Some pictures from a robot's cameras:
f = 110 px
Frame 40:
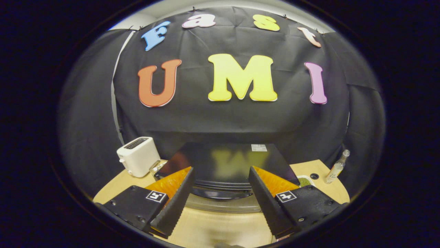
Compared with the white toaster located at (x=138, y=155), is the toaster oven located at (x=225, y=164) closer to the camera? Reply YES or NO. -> YES
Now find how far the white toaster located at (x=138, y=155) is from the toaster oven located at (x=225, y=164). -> Around 390 millimeters
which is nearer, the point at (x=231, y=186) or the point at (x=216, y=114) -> The point at (x=231, y=186)
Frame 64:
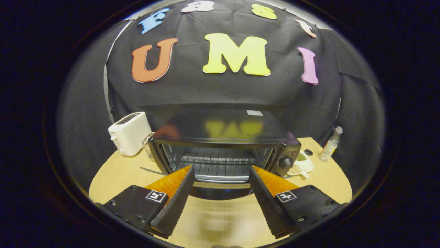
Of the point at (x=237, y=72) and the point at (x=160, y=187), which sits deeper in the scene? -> The point at (x=237, y=72)
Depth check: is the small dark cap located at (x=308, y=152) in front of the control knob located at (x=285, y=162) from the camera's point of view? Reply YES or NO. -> NO
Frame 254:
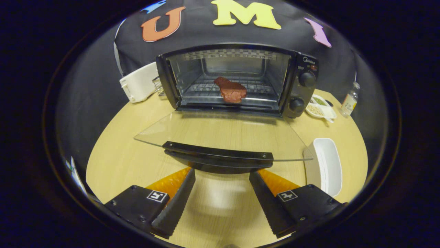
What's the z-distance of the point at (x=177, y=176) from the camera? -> Around 113 millimeters
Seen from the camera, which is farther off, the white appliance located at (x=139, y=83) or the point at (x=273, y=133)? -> The white appliance located at (x=139, y=83)
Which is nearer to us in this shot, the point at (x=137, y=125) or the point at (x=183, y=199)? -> The point at (x=183, y=199)
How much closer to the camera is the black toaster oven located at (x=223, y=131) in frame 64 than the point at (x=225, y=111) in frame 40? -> 296 millimeters
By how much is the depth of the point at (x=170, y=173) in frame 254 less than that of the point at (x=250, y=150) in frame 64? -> 212 millimeters
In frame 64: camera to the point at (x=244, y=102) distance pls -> Around 541 millimeters
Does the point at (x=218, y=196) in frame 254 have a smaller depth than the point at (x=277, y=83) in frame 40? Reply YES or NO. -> YES
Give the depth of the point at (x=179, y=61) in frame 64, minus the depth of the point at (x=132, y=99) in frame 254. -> 82 millimeters
